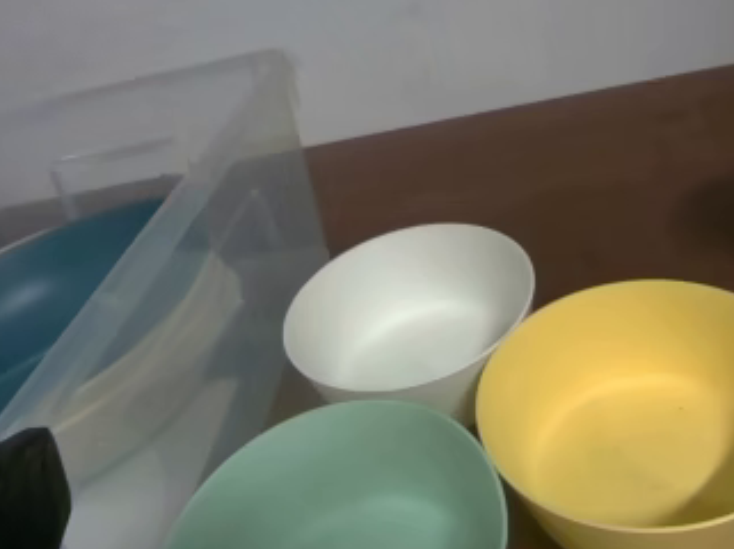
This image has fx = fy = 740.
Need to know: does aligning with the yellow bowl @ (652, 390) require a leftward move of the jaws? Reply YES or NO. NO
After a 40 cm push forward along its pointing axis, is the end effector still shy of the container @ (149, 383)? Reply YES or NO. NO
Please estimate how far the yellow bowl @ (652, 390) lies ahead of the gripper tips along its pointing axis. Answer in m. About 0.183 m, forward only.
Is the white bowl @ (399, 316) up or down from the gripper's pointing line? For pointing at the white bowl @ (399, 316), the required vertical shift in the gripper's frame is down.
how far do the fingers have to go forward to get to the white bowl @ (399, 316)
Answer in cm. The white bowl @ (399, 316) is 26.6 cm ahead.
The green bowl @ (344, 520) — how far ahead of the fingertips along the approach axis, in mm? 144 mm forward.
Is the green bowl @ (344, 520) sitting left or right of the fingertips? Left, I think.
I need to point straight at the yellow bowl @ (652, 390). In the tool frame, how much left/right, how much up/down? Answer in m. It's 0.098 m right and 0.136 m down.
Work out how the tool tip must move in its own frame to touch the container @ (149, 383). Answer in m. In the end effector's own frame, reaching the container @ (149, 383) takes a move of 0.103 m left, 0.108 m down and 0.151 m forward.
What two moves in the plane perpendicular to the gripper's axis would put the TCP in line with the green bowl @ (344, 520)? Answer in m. Move the gripper 0.032 m left and 0.170 m down.
